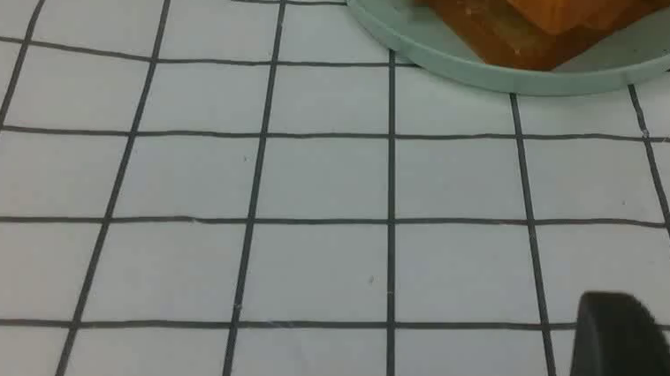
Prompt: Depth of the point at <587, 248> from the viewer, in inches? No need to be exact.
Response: 10in

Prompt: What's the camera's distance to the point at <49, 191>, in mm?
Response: 288mm

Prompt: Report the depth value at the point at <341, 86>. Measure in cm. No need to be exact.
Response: 32cm

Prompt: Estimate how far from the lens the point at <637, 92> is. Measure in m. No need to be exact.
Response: 0.31m

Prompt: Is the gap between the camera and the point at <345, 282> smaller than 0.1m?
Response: no

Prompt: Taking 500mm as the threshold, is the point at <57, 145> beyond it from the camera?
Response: no

